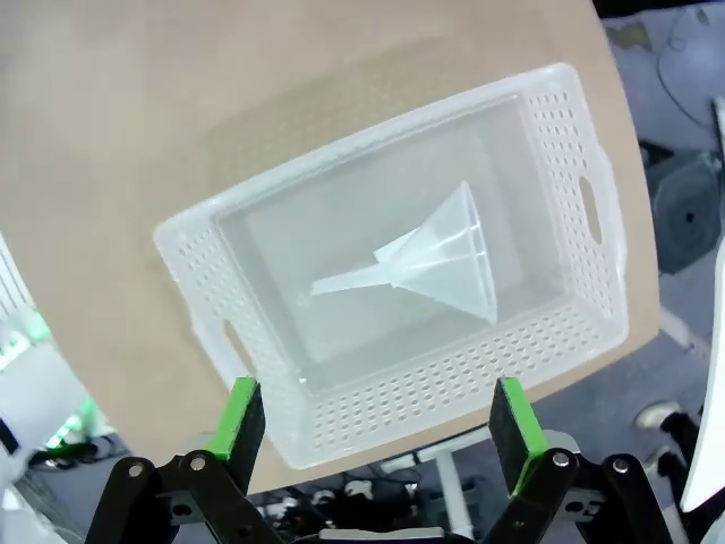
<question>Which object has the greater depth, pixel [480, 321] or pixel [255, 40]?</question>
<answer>Pixel [480, 321]</answer>
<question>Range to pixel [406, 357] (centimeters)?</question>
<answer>36.5 cm</answer>
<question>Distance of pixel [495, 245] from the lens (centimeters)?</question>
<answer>33.5 cm</answer>
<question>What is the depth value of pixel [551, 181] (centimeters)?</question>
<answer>31.2 cm</answer>
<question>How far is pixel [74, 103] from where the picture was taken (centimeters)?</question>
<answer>27.0 cm</answer>
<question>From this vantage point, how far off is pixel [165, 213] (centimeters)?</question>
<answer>30.8 cm</answer>
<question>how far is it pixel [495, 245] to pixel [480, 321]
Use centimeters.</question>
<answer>7.1 cm</answer>
